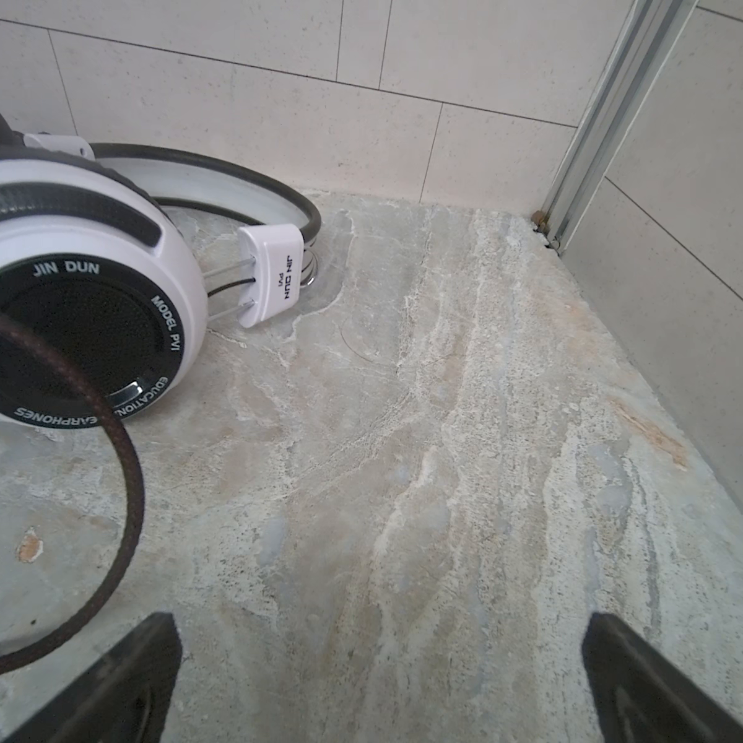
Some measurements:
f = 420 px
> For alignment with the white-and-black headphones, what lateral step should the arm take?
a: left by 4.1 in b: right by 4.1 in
a
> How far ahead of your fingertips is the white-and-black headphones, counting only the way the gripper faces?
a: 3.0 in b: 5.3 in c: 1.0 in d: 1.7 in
a
